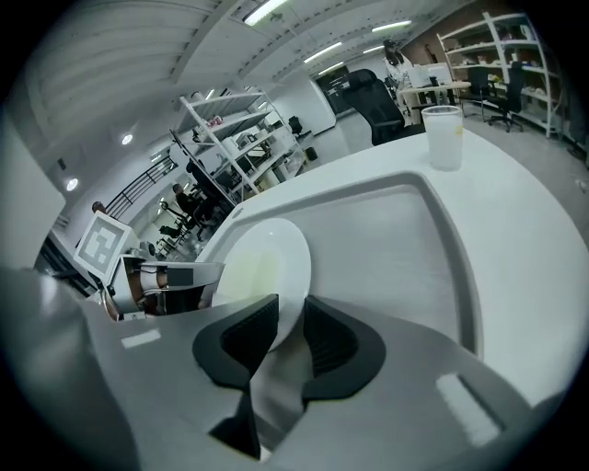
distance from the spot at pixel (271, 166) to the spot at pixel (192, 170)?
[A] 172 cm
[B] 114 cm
[B]
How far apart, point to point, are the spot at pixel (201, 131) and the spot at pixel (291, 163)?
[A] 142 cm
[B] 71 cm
[A]
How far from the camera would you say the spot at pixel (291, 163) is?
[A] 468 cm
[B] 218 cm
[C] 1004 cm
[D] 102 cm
[B]
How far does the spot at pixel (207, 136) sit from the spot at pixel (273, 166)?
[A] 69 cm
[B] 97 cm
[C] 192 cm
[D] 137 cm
[B]
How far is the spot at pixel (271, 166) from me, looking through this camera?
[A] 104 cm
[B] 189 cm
[B]
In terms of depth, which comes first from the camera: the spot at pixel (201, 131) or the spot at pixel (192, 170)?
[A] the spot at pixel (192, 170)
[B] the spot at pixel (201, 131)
[B]
